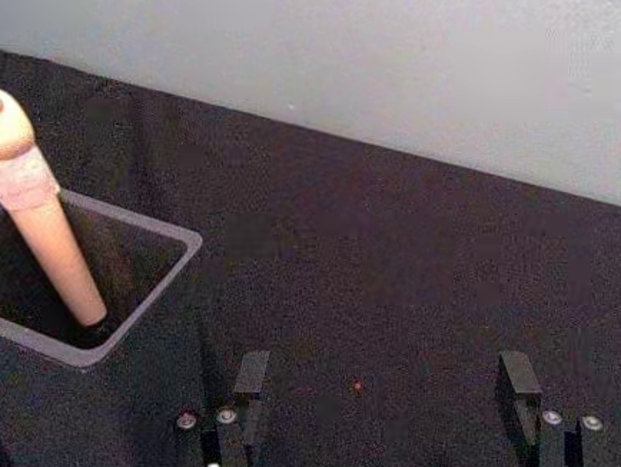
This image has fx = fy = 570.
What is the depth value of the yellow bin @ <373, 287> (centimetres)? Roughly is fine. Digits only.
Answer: No yellow bin in this image.
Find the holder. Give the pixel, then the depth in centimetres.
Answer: <46, 397>, 16 cm
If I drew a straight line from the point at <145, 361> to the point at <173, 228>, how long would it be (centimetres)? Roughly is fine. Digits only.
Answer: 4
